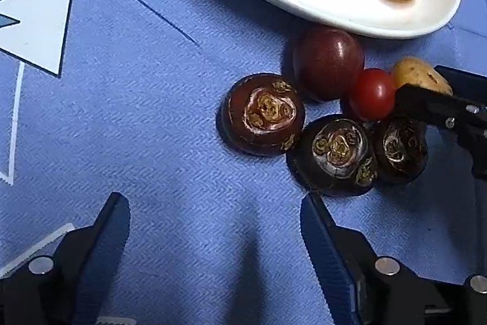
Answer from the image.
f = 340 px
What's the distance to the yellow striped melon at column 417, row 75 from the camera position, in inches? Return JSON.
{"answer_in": 6.9}
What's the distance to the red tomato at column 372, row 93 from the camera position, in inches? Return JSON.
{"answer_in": 6.7}
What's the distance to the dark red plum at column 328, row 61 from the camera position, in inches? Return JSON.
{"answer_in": 6.4}
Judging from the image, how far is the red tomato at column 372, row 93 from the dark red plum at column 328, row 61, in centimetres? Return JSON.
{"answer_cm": 3.4}
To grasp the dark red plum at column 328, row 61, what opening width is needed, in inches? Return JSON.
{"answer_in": 1.5}
